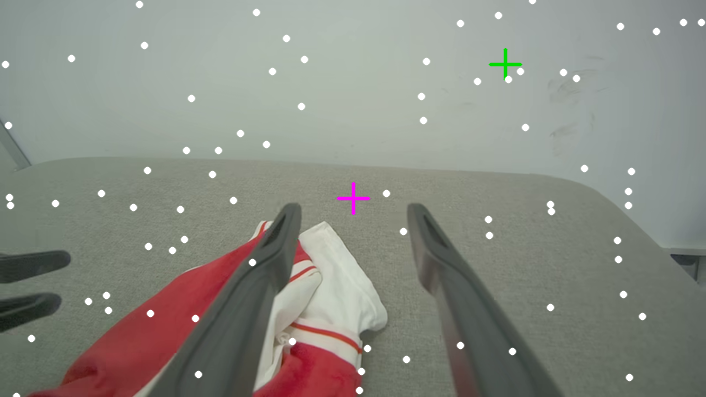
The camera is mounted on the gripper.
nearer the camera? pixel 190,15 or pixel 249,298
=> pixel 249,298
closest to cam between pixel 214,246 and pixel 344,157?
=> pixel 214,246
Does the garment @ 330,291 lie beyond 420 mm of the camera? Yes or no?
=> No.
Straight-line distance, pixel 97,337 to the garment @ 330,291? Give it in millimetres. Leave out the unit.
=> 198
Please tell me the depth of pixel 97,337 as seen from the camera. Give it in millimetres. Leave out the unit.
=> 213
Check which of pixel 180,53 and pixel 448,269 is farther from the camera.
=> pixel 180,53
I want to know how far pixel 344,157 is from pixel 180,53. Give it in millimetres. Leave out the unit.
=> 407
